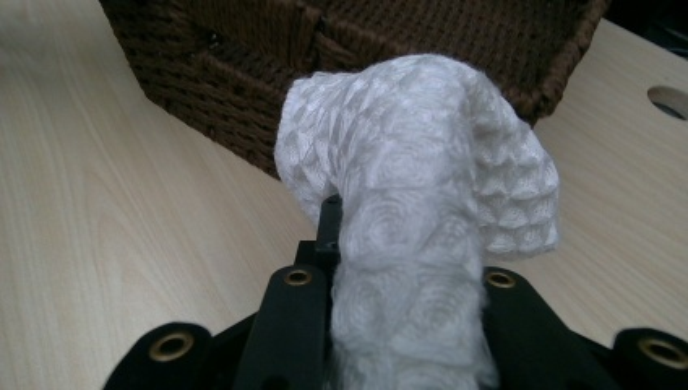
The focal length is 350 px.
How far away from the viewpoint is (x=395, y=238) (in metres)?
0.07

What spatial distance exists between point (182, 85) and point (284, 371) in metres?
0.22

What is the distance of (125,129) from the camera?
0.835 feet

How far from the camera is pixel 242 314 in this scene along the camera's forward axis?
18.4cm

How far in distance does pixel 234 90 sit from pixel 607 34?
16.38 inches

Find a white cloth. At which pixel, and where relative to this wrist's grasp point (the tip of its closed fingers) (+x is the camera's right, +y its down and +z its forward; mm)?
(422, 202), offset (6, -5, -45)

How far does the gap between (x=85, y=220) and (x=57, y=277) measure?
1.42 inches

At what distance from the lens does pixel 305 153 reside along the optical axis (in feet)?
0.34

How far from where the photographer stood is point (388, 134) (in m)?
0.07

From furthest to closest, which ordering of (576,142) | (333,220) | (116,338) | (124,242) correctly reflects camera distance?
(576,142) > (124,242) > (116,338) > (333,220)

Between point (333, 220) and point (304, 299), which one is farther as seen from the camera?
point (333, 220)

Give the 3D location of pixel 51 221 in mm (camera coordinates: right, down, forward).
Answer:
(-173, 16, 207)

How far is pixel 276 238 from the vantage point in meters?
0.21

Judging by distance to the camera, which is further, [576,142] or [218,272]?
[576,142]

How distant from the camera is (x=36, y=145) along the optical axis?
240mm

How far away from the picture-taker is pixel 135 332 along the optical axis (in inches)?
6.87

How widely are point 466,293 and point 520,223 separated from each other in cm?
4.5

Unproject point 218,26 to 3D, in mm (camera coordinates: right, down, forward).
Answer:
(-63, -84, 176)
